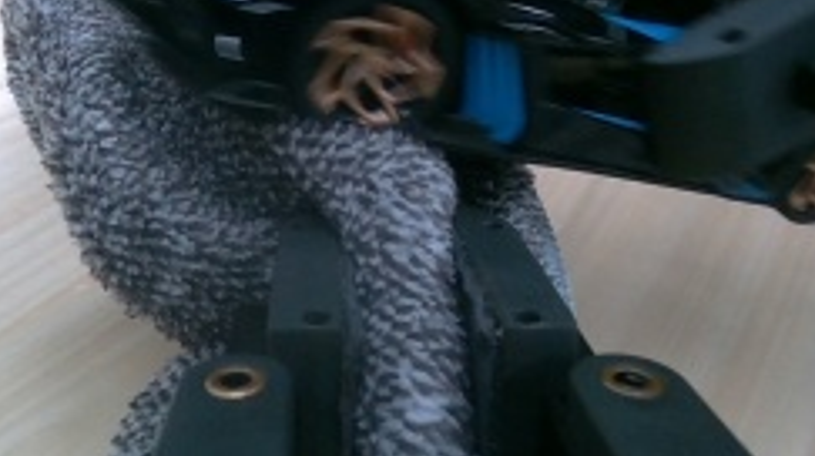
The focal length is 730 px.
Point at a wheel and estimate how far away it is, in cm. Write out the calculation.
Position in the image: (377, 38)
Edges: (293, 55), (457, 55)
Size in the image = 457 - 293 = 164 px
True size ≈ 2.2 cm
Depth = focal length · true size / size in the image = 730 · 2.2 / 164 = 9.8 cm
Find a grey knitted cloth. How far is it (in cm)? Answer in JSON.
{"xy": [182, 179], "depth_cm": 9.9}
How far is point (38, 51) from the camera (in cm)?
11.3
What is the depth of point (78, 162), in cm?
10.1
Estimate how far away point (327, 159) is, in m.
0.091
